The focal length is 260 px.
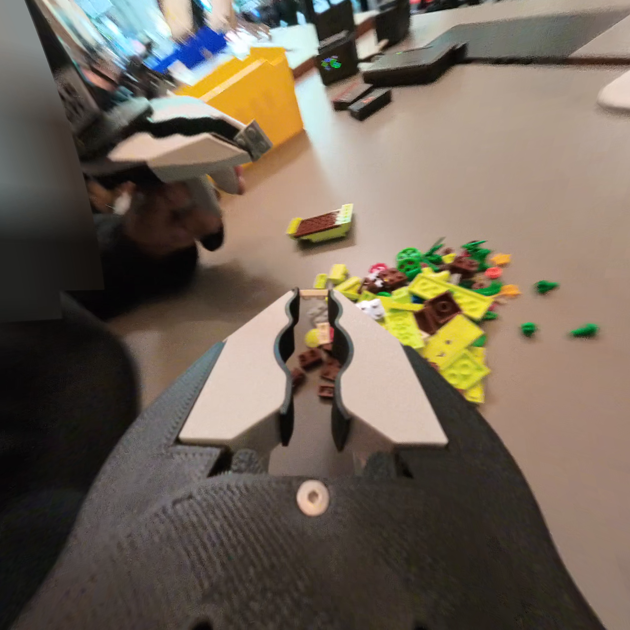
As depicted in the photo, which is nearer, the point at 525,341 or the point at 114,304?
the point at 525,341

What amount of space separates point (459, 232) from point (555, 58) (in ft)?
0.91

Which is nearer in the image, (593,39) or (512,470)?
(512,470)

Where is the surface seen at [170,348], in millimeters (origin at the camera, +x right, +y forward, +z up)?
(-142, 258, -33)

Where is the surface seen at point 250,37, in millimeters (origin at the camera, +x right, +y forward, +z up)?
(-303, 1241, 1301)

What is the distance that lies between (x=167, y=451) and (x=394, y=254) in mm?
207

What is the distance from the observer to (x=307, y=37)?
0.76 m

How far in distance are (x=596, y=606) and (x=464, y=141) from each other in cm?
33.6

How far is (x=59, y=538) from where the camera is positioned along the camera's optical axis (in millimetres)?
140

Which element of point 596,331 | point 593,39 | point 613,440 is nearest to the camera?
point 613,440

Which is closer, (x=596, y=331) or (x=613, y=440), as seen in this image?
(x=613, y=440)

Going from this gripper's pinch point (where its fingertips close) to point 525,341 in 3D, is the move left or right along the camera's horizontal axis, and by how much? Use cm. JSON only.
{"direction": "right", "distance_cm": 12.0}

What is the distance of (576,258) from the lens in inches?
6.54

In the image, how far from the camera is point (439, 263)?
0.20m

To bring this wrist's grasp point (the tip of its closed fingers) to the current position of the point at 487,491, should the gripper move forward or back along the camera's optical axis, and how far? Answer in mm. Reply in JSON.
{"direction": "back", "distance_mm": 98}

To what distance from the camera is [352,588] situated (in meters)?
0.04

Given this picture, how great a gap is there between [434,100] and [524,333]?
0.34 metres

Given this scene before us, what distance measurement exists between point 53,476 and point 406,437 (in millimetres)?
228

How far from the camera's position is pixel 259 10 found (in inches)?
124.28

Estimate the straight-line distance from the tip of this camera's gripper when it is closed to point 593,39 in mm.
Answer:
429

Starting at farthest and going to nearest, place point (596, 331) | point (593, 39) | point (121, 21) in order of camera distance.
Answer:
1. point (121, 21)
2. point (593, 39)
3. point (596, 331)

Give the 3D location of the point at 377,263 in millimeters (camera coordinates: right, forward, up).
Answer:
(51, 217, 42)

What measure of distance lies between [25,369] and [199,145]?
0.20 metres

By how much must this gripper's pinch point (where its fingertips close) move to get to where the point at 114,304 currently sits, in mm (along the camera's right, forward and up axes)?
(-249, 175, -2)

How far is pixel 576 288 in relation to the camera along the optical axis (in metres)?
0.16

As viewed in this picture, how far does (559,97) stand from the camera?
0.25 m

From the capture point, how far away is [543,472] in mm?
120
